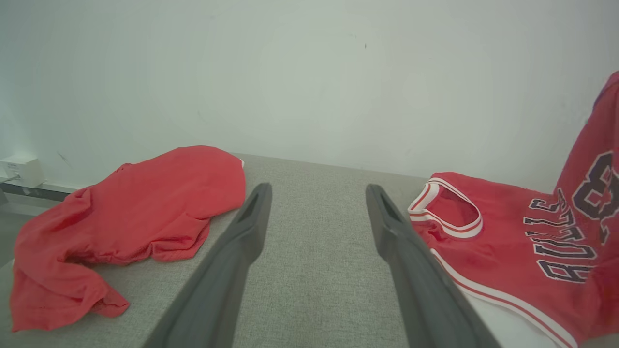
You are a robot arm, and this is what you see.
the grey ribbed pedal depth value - No grey ribbed pedal visible
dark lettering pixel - (560, 252)
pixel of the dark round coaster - No dark round coaster in view
